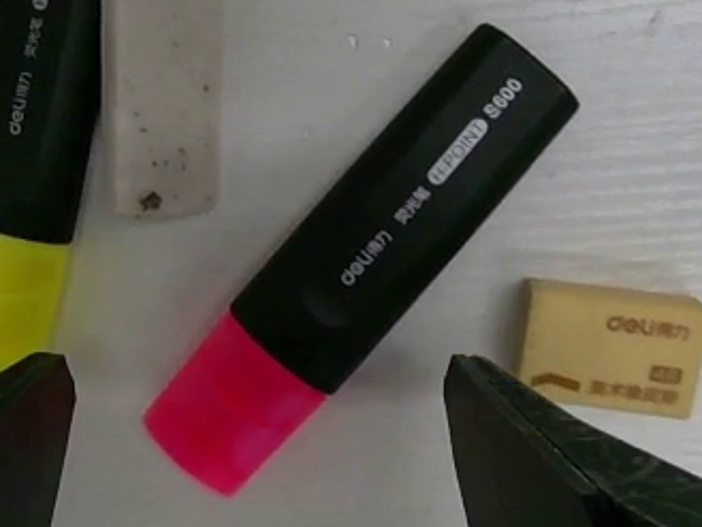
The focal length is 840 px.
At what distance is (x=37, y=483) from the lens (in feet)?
0.41

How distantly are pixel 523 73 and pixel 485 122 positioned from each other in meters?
0.01

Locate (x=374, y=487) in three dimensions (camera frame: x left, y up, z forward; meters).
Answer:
(-0.005, -0.049, 0.181)

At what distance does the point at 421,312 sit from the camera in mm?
172

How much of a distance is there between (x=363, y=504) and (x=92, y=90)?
104mm

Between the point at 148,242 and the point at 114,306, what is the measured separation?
1.7 cm

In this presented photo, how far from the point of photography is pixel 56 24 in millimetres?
154

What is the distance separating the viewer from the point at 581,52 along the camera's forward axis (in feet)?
0.52

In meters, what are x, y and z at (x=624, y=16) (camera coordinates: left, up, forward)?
(-0.050, 0.045, 0.158)

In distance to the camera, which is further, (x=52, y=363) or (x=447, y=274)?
(x=447, y=274)

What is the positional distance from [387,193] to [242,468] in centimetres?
6.3

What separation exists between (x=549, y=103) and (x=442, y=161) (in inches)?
0.84

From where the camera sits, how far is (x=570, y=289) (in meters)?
0.16

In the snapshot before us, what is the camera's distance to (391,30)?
16.2 cm

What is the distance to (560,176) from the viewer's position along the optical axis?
0.539ft

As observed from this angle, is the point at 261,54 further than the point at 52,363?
Yes

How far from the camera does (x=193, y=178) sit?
0.521 ft

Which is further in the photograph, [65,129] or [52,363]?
[65,129]

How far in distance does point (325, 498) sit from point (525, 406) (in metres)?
0.08

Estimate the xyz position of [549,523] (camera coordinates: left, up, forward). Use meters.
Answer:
(-0.022, -0.028, 0.092)

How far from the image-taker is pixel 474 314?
17.1cm
